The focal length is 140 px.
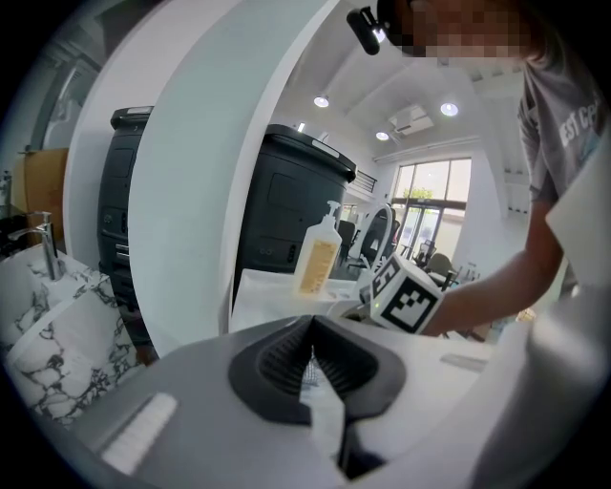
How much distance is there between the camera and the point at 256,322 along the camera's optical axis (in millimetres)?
292

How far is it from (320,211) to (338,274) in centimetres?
198.7

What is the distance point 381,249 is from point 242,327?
1.689 ft

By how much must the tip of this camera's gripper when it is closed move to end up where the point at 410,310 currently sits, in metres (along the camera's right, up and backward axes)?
(0.104, -0.020, -0.020)

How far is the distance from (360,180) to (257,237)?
7.05 m

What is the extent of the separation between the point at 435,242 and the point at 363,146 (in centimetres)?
511.9

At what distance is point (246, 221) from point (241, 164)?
321 mm

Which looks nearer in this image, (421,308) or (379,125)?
(421,308)

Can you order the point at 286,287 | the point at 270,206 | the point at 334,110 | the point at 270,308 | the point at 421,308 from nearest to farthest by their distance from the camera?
the point at 421,308
the point at 270,308
the point at 286,287
the point at 270,206
the point at 334,110

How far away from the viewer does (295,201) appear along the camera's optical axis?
0.58 meters

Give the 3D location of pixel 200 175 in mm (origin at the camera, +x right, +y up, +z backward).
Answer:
(-185, 117, -198)

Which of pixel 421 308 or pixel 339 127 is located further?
pixel 339 127

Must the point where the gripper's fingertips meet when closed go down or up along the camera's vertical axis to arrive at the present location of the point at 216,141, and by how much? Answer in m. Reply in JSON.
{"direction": "up", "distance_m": 0.227}

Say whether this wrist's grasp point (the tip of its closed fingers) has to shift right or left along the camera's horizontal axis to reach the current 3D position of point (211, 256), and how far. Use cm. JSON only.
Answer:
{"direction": "left", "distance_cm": 19.1}

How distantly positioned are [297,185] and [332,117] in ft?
22.28

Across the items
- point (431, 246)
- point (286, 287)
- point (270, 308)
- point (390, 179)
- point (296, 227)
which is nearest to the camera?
point (270, 308)

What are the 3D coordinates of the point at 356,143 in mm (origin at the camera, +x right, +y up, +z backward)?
(2167, 4541, -5587)

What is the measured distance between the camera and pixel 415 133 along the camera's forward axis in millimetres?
4032

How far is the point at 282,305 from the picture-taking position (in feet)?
1.35

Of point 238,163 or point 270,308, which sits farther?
point 270,308

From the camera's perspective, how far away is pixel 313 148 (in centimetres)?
50.0

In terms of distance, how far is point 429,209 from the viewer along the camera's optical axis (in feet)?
14.40

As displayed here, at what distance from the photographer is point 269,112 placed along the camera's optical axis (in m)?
0.33

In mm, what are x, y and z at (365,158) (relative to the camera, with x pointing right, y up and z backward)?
(2656, 4042, -5948)

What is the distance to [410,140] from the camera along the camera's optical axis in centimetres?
436.9

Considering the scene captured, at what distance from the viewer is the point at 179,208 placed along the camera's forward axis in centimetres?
20.1

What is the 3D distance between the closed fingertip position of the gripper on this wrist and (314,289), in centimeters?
34.6
